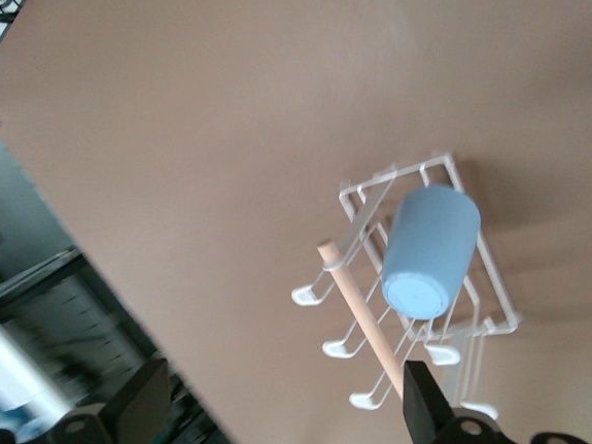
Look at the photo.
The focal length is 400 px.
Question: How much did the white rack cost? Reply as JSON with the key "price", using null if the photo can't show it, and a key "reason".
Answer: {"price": null, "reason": "The photo does not show what the rack cost."}

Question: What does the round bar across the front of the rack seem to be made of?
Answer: It seems to be made of light-coloured wood.

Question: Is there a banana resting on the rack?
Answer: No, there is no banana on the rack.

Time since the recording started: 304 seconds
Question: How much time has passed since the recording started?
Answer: 304 seconds have passed since the recording started.

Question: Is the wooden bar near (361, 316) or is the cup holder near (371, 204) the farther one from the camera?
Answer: the cup holder

